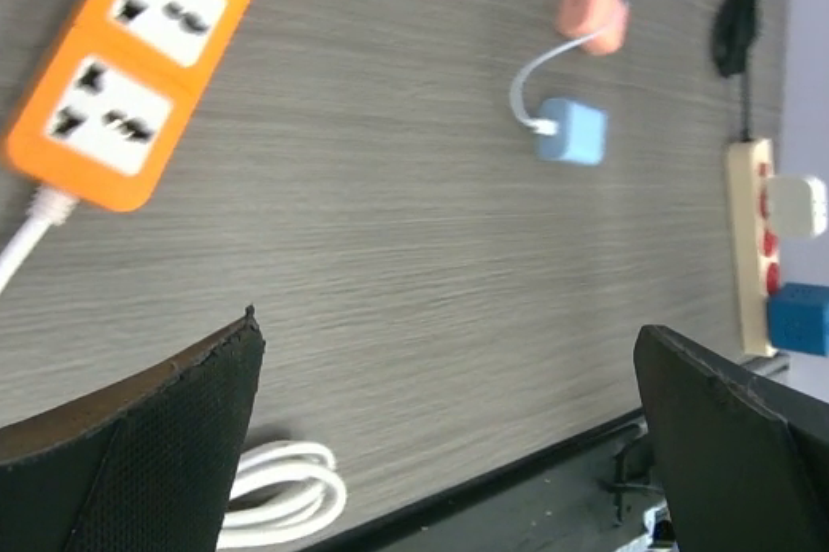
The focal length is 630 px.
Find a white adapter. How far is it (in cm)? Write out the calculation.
Location: (796, 198)
Endpoints: (796, 177), (796, 237)
Size in pixels = 237 - 177 = 60 px
True size ≈ 6.3 cm
Depth = focal length · true size / size in pixels = 630 · 6.3 / 60 = 66.2 cm
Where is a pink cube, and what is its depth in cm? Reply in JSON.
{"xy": [591, 3], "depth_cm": 42.9}
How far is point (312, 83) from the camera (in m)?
0.318
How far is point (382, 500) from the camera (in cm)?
37.2
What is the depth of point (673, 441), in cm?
12.1
